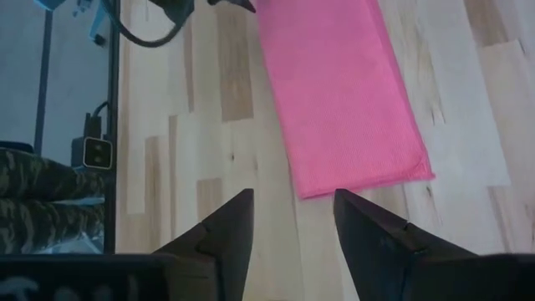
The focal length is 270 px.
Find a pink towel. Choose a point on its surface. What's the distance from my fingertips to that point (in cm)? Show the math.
Where the fingertips would meet: at (294, 198), depth ≈ 10.9 cm
Pink towel: at (355, 149), depth ≈ 29.8 cm
Ahead = object depth - fingertip depth = 29.8 - 10.9 = 18.9 cm
Right of the fingertips ≈ 8.5 cm
Down from the fingertips ≈ -2.2 cm
Total distance = sqrt(ahead^2 + right^2 + down^2) = sqrt(18.9^2 + 8.5^2 + (-2.2)^2) = 20.8 cm
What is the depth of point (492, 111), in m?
0.279
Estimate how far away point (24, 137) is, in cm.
158.4
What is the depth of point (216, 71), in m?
0.392
